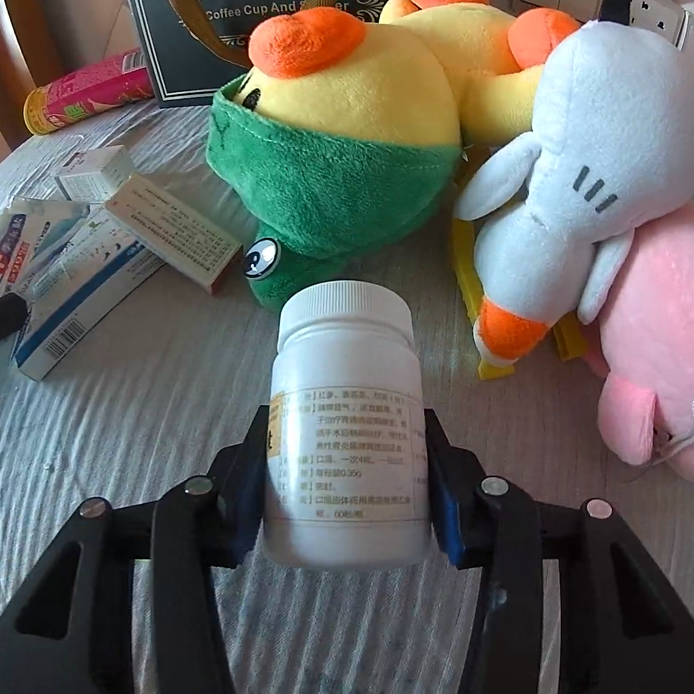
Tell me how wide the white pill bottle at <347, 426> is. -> 4.2 centimeters.
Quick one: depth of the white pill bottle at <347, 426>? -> 8.4 centimeters.
